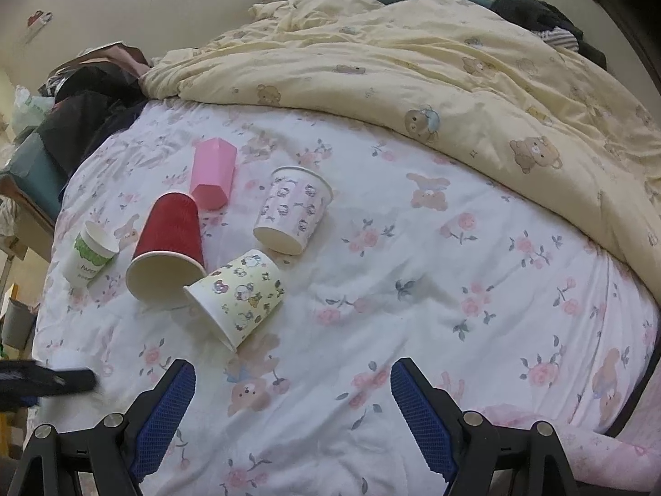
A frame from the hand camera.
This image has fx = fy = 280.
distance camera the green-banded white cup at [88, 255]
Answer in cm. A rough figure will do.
31 cm.
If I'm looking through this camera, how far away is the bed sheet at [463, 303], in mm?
212 mm.
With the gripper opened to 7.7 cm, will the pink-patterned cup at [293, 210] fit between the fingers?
Yes.
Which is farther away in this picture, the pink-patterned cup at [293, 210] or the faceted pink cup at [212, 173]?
The faceted pink cup.
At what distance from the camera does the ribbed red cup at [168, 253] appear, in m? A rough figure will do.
0.23 m.
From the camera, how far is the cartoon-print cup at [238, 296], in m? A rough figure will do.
0.22 m.
